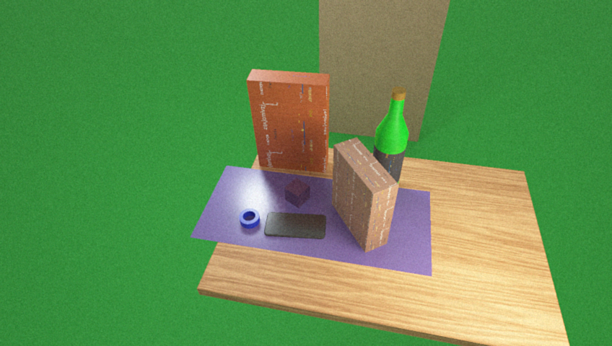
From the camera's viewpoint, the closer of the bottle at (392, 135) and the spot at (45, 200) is the bottle at (392, 135).
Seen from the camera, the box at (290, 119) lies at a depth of 38 inches.
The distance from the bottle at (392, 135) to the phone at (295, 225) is 12 inches.
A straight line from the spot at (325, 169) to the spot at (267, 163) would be 6 inches long.
